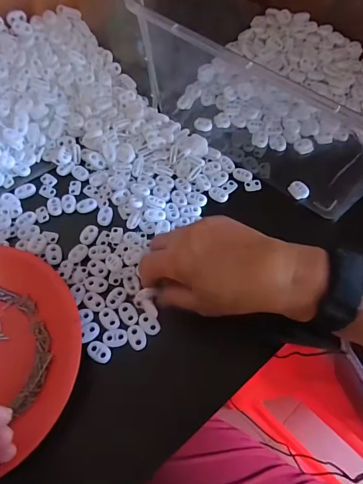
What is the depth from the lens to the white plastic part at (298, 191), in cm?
39.7
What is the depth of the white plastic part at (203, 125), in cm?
44.1
